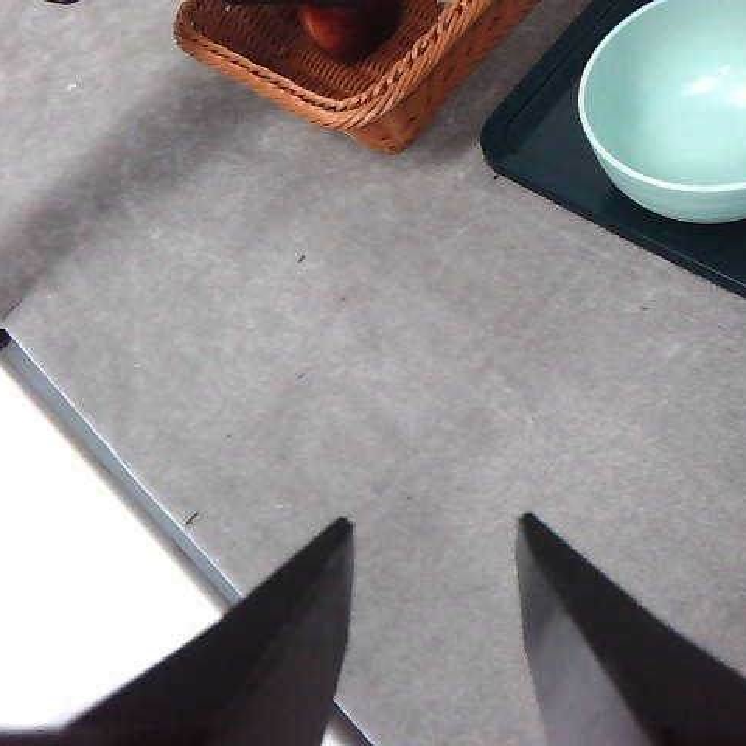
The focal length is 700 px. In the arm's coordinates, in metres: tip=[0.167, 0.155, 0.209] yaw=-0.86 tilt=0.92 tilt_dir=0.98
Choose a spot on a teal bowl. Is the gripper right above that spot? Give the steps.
Teal bowl: pixel (718, 104)
Spot straight below the gripper: (587, 665)
Error right in the picture ≈ 0.095 m
Error up in the picture ≈ 0.259 m
Picture right, in the arm's axes = (cos(yaw), sin(yaw)) = (cos(-0.86), sin(-0.86)) = (0.652, -0.758)
Picture up, in the arm's axes = (-sin(yaw), cos(yaw)) = (0.758, 0.652)
Move = error right × picture right + error up × picture up = 0.095 × (0.652, -0.758) + 0.259 × (0.758, 0.652) = (0.258, 0.097) m
Target = tip + move = (0.167, 0.155) + (0.258, 0.097) = (0.425, 0.252) m
Length of the move = √(0.258² + 0.097²) = 0.276 m
Lined up (within 0.02 m)? 0.276 ≥ 0.02, so no
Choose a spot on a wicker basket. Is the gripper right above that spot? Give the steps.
Wicker basket: pixel (383, 97)
Spot straight below the gripper: (587, 665)
Error right in the picture ≈ -0.066 m
Error up in the picture ≈ 0.262 m
Picture right, in the arm's axes = (cos(yaw), sin(yaw)) = (cos(-0.86), sin(-0.86)) = (0.652, -0.758)
Picture up, in the arm's axes = (-sin(yaw), cos(yaw)) = (0.758, 0.652)
Move = error right × picture right + error up × picture up = -0.066 × (0.652, -0.758) + 0.262 × (0.758, 0.652) = (0.156, 0.221) m
Target = tip + move = (0.167, 0.155) + (0.156, 0.221) = (0.323, 0.376) m
Length of the move = √(0.156² + 0.221²) = 0.271 m
Lined up (within 0.02 m)? 0.271 ≥ 0.02, so no
